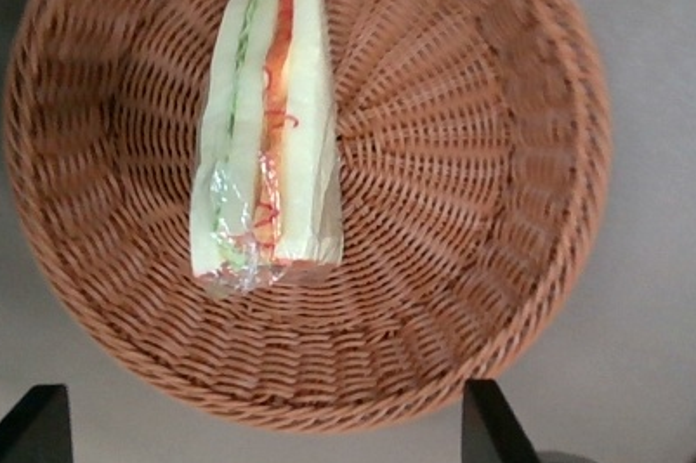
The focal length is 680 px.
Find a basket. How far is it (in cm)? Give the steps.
Location: (486, 94)
Endpoints: (4, 133), (610, 133)
Size in pixels = 610 - 4 = 606 px
True size ~ 29.0 cm
Distance = focal length * true size / size in pixels = 680 * 29.0 / 606 = 32.5 cm
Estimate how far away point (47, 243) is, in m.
0.344
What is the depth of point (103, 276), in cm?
36.5
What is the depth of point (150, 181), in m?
0.374
